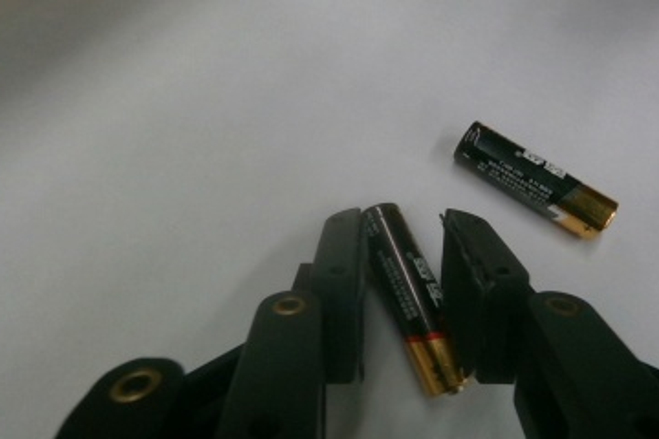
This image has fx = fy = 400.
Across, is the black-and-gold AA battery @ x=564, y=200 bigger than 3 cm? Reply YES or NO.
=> NO.
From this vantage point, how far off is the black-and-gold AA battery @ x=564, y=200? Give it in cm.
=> The depth is 11.7 cm.
